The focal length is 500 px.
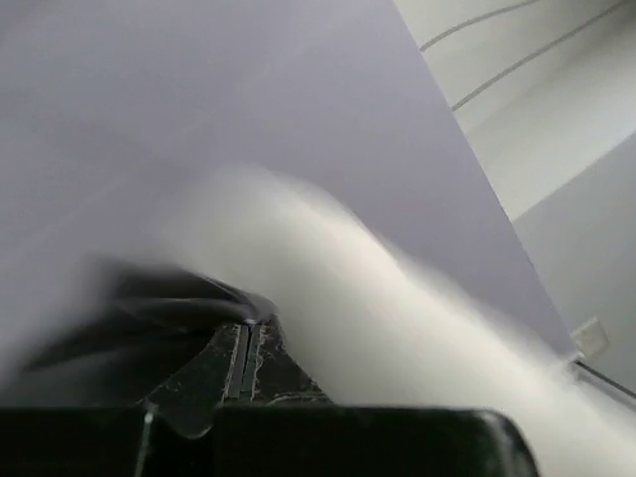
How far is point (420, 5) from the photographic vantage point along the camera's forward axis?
143.9 centimetres

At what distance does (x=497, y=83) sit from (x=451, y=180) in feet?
2.61

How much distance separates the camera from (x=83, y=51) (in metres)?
0.69

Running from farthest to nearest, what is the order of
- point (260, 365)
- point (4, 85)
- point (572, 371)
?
1. point (572, 371)
2. point (4, 85)
3. point (260, 365)

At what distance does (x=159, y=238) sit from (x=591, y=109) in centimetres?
103.7

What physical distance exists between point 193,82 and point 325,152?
228 mm

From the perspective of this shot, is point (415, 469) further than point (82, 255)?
No

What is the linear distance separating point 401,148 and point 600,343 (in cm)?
66.9

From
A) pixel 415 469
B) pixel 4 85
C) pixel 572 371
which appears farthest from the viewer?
pixel 572 371

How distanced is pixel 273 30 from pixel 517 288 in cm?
62.5

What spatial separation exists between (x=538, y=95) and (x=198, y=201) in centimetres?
114.3

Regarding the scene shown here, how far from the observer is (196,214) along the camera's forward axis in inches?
30.68

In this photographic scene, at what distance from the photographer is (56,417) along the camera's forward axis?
33 millimetres

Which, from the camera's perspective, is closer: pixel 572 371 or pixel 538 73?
pixel 572 371

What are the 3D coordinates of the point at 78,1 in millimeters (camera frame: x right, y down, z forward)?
(-329, -326, 677)

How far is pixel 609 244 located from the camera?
1.08 meters

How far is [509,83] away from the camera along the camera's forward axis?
1.53 m

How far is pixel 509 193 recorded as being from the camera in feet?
3.65

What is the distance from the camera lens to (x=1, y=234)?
71.1cm

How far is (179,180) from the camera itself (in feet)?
2.50

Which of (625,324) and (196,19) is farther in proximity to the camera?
(625,324)

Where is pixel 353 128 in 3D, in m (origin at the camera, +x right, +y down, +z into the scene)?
(0.055, -0.173, 0.815)

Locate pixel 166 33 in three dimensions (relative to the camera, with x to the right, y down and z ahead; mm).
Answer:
(-216, -292, 715)
